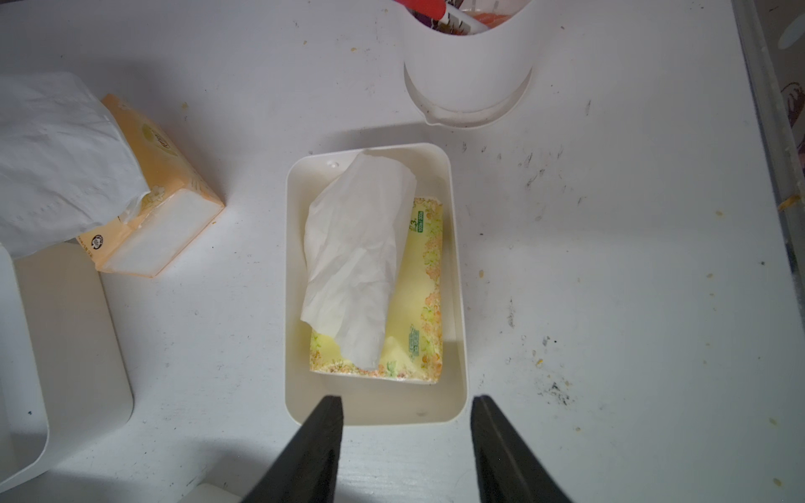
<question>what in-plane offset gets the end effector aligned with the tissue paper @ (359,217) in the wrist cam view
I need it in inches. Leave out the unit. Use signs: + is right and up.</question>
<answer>(-1.2, 0.8)</answer>
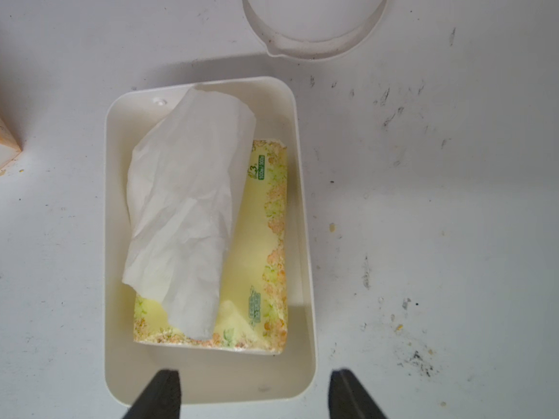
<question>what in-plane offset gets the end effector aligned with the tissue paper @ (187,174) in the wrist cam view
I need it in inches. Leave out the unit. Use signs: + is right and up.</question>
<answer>(-1.5, 0.6)</answer>
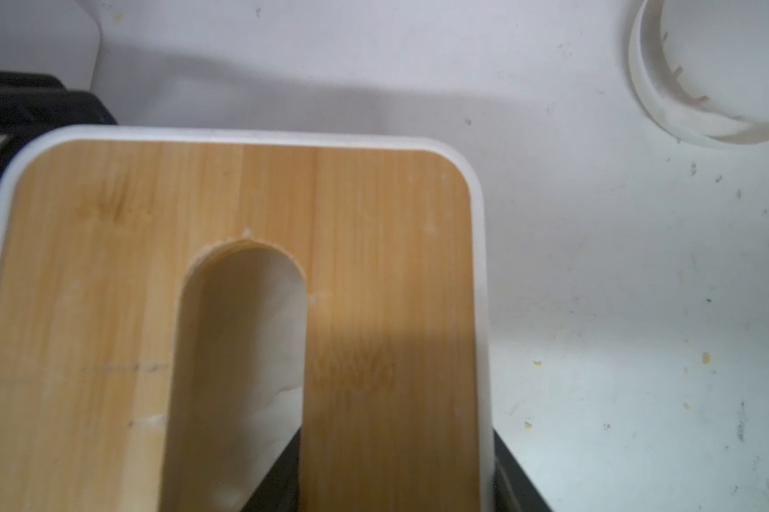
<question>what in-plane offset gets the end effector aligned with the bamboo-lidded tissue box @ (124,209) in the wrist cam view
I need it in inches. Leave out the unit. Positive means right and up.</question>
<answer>(-2.8, 2.5)</answer>
